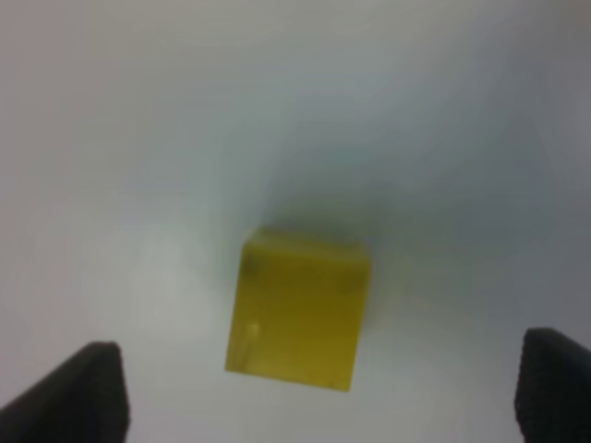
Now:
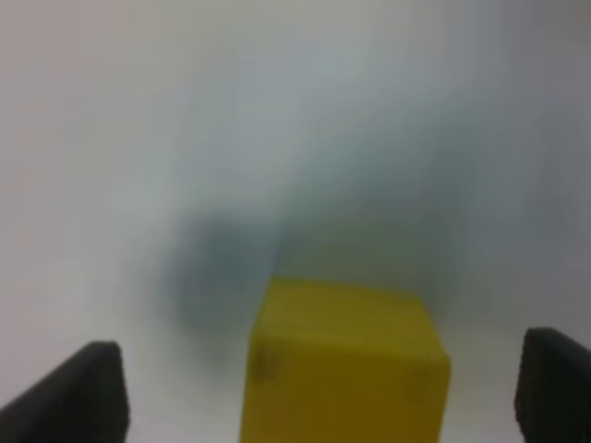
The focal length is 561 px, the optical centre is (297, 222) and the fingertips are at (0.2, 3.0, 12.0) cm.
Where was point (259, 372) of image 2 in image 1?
[248, 270]
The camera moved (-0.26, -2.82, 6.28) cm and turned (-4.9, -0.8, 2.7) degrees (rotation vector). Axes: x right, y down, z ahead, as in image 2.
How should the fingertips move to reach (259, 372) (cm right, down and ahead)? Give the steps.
Match in image 1: (248, 270)
Lens distortion: small
Corrected for the turn = (248, 270) rotated by (4.9, 0.8, -2.7) degrees = (257, 224)
Disparity in y = 224 - 372 = -148 px
Pixels from centre = 224 - 222 = 2 px
Depth = (focal length × move down - pixels from centre × move ahead) / disparity = (561 × (-2.82) - 2 × 6.28) / (-148) = (-1582.02 - 12.56) / (-148) = -1594.58 / (-148) = 10.8 cm
Right of the camera = (x - centre x) × depth / focal length = (259 - 297) × 10.8 / 561 = -0.7 cm
Down from the camera = (y - centre y) × depth / focal length = (372 - 222) × 10.8 / 561 = 2.9 cm
From the fingertips = (right, down, depth) - fingertips = (-0.7, 2.9, 10.8) - (0.2, 3.0, 12.0) = (-0.9, -0.1, -1.2) cm
Is that point where the fingertips would close? yes
